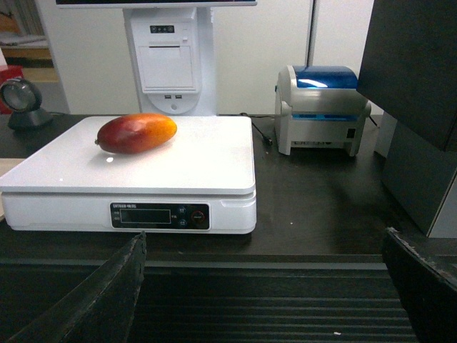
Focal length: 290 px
The sideways correction needed to align the end effector with the scale at x=43, y=201 is 0.27 m left.
Along the gripper's pointing direction, the scale at x=43, y=201 lies ahead of the fingertips by 0.24 m.
